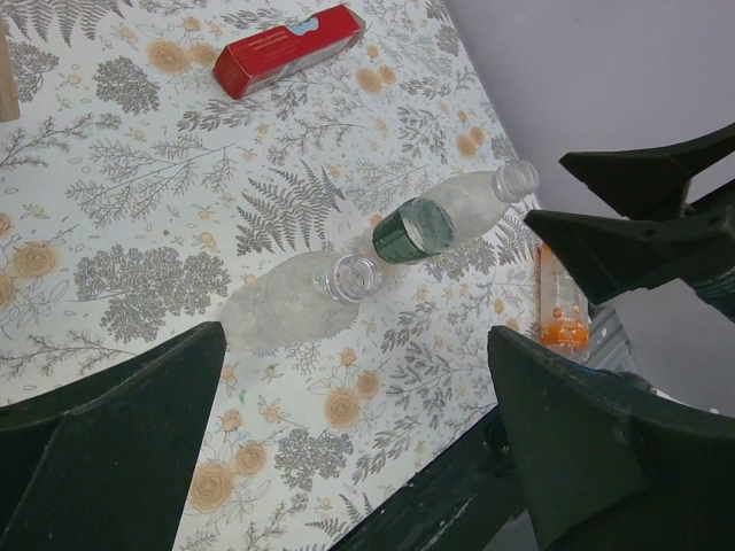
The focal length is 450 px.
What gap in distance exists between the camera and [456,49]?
2.434 ft

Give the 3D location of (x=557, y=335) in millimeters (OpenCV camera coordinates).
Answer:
(279, 79, 629)

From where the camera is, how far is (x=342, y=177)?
0.550 metres

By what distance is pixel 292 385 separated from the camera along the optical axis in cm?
45.1

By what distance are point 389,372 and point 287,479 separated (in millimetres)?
160

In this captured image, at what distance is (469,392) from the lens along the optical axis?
57.0cm

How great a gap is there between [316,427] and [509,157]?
541 mm

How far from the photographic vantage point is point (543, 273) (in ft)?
2.257

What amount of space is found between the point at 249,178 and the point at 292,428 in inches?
10.36

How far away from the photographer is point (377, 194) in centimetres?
57.2

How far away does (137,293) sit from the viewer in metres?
0.397

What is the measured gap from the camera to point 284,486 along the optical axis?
1.385ft

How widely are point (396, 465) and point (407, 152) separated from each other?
400 millimetres

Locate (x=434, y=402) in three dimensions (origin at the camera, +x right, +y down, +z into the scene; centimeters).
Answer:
(9.1, 14.7, 53.8)

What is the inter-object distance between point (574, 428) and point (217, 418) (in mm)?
370

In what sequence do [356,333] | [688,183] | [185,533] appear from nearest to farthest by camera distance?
[688,183] < [185,533] < [356,333]

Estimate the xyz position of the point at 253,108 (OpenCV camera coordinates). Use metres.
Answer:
(-0.119, -0.194, 0.508)

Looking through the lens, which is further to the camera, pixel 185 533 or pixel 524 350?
pixel 185 533

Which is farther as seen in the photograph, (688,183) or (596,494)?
(688,183)

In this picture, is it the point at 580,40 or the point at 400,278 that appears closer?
the point at 400,278

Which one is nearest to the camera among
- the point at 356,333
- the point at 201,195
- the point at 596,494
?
the point at 596,494

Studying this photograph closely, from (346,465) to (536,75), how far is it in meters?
0.665

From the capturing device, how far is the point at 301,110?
542 mm
